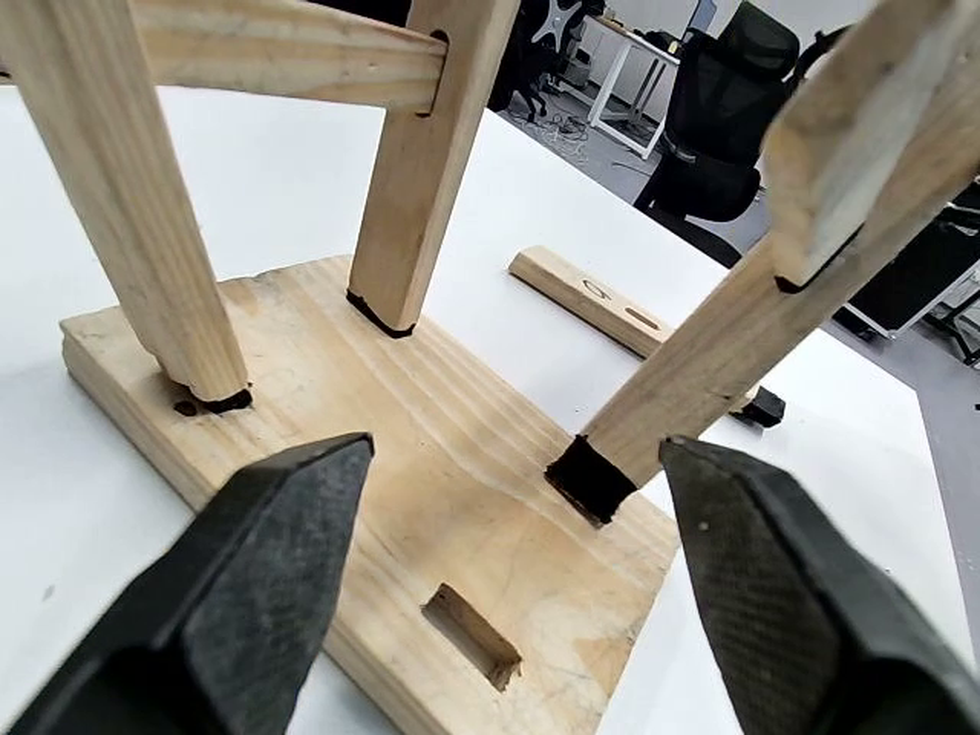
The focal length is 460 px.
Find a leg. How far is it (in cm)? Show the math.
Position in the image: (423, 152)
Opposite edges: (380, 146), (463, 170)
Apparent size = sqrt((463 - 380)^2 + (170 - 146)^2) = 86 px
True size: about 3.8 cm
Depth = focal length * true size / apparent size = 460 * 3.8 / 86 = 20.3 cm
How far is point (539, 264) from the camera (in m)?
0.372
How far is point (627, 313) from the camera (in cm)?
36.5
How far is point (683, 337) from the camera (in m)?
0.174
